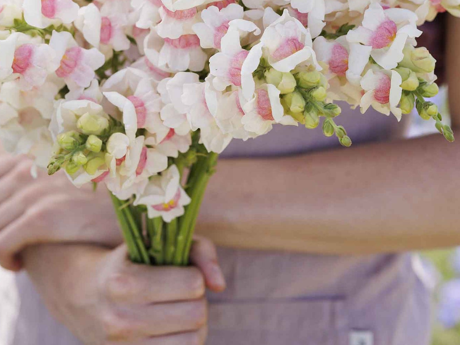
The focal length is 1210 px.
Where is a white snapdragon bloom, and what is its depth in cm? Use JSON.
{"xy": [278, 50], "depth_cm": 64.3}
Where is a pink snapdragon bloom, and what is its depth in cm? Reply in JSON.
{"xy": [385, 33], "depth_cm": 65.8}
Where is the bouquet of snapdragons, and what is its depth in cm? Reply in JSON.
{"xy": [199, 6], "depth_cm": 67.4}
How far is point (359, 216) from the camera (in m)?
0.90
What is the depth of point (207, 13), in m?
0.66
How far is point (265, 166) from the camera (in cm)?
92.7
